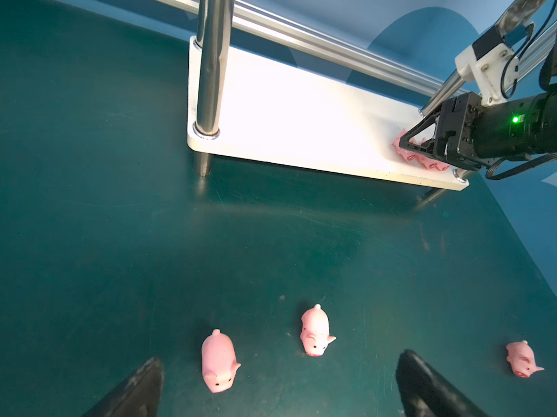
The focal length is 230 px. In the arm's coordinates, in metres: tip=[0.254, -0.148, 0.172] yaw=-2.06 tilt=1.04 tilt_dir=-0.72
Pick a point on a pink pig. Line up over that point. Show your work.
Pink pig: pixel (219, 358)
Spot straight below the gripper: (219, 370)
Offset right in the image ≈ -0.001 m
Offset up in the image ≈ 0.008 m
Image right, in the arm's axes = (cos(yaw), sin(yaw)) = (cos(-2.06), sin(-2.06)) = (-0.470, -0.883)
Image up, in the arm's axes = (-sin(yaw), cos(yaw)) = (0.883, -0.470)
Move = offset right · image right + offset up · image up = -0.001 · (-0.470, -0.883) + 0.008 · (0.883, -0.470) = (0.008, -0.003) m
Goal = tip + move = (0.254, -0.148) + (0.008, -0.003) = (0.262, -0.151) m
Distance to move = √(0.008² + (-0.003)²) = 0.009 m
Lined up before the move (within 0.02 m)? 0.009 < 0.02, so yes
